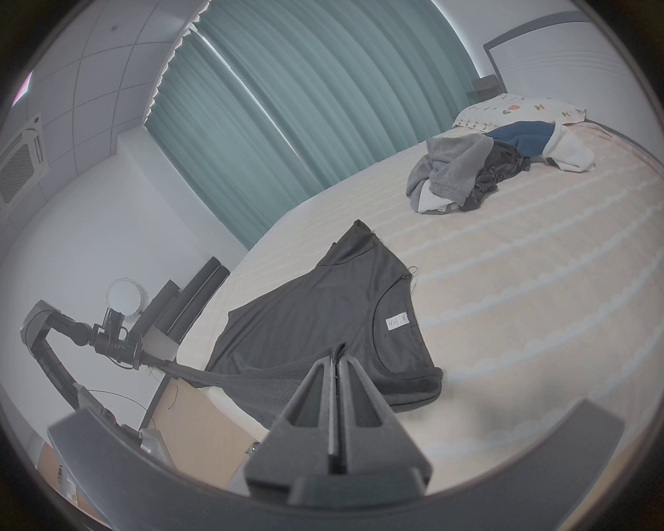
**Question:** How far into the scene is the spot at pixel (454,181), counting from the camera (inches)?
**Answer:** about 11.3 inches

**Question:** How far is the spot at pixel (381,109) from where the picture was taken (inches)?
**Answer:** about 42.8 inches

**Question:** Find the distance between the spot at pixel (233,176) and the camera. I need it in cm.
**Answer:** about 182.1 centimetres

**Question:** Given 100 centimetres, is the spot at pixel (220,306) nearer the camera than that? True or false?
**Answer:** true

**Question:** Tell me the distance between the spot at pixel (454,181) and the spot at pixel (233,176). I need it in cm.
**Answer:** about 225.5 centimetres

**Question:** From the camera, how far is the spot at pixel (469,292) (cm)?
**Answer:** about 20.7 centimetres

